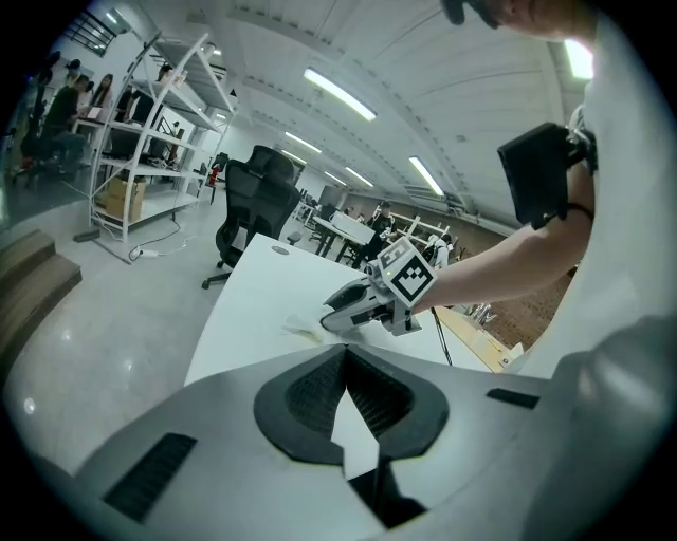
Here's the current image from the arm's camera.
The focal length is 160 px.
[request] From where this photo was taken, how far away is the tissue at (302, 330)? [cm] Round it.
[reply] Around 24 cm.
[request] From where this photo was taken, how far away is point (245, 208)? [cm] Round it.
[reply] Around 85 cm.
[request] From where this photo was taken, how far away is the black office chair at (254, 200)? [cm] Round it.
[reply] Around 81 cm.
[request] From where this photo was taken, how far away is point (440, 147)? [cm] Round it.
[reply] Around 211 cm.
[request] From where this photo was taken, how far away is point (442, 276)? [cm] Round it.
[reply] Around 24 cm.
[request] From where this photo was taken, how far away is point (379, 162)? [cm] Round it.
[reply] Around 380 cm.
